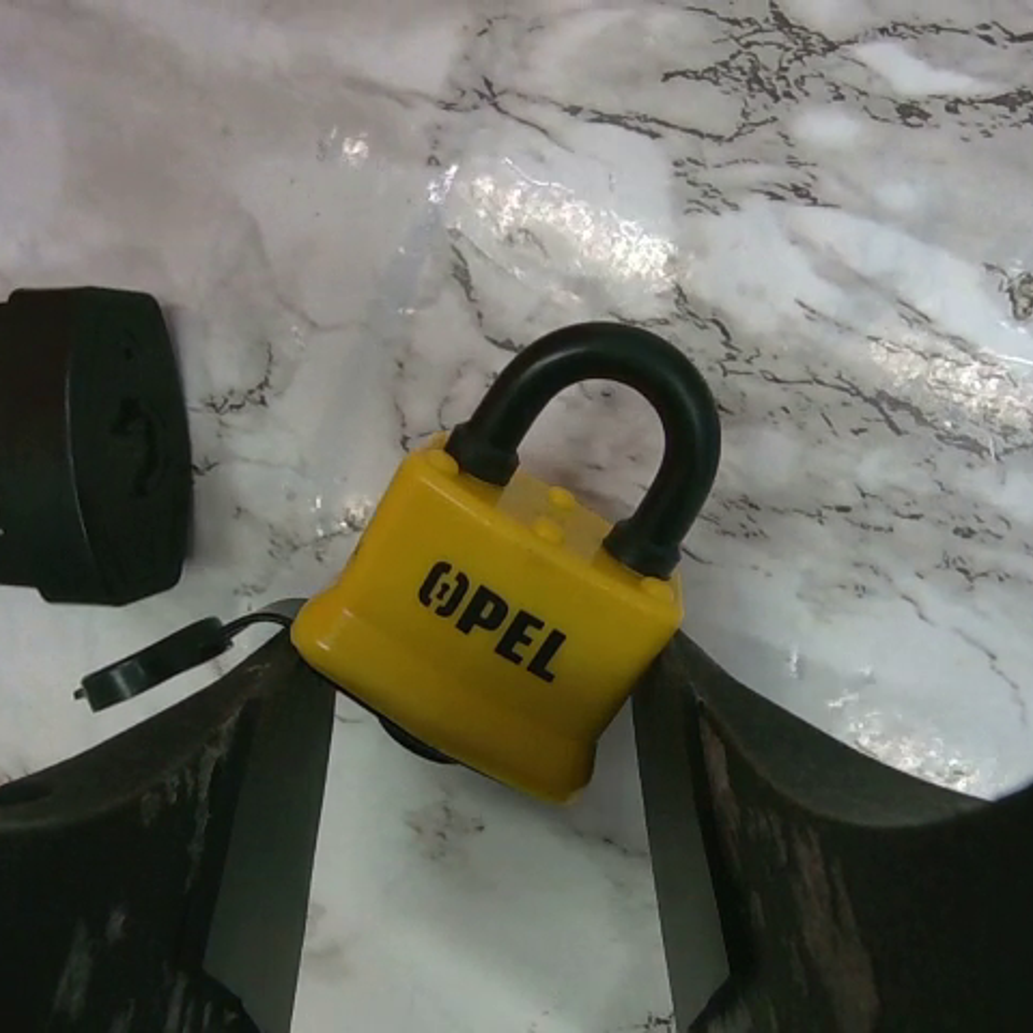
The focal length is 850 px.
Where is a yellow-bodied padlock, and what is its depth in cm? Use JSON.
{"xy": [493, 618], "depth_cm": 11.2}
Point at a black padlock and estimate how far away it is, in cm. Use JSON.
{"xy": [33, 407], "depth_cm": 14.2}
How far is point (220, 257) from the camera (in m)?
0.16
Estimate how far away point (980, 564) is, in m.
0.14
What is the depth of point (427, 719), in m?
0.12
